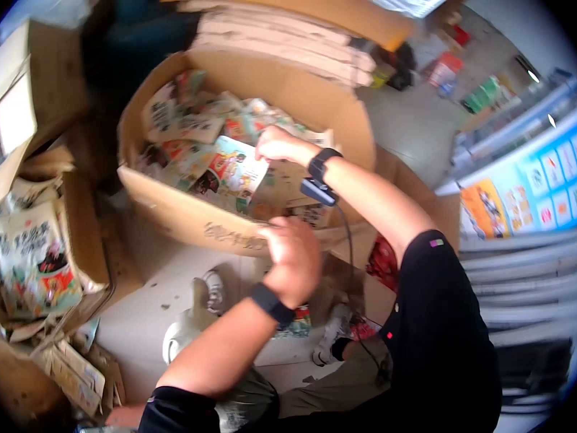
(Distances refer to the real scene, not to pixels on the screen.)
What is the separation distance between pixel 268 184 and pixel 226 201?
0.634 ft

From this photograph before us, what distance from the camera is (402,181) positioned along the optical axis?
795mm

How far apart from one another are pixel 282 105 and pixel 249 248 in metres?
0.543

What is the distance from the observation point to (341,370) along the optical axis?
0.498 m

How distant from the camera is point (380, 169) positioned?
2.740 ft

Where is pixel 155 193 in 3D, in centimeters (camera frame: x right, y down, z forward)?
(-24.8, -4.4, 36.1)

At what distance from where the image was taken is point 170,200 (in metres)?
0.371

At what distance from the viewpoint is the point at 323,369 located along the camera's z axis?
75.3 cm

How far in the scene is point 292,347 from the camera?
77.4 centimetres

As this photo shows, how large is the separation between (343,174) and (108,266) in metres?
0.544

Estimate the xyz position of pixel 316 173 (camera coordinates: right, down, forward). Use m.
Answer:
(0.045, -0.068, 0.349)

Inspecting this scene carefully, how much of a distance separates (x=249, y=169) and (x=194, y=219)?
0.540ft

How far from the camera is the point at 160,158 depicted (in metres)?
0.522

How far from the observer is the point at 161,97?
0.476 metres

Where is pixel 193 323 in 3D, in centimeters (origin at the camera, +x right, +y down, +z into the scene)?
(-13.7, 15.6, 27.5)

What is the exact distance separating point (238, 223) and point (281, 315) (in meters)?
0.211

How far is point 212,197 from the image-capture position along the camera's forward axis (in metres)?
0.525

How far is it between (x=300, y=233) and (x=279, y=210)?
0.358 metres
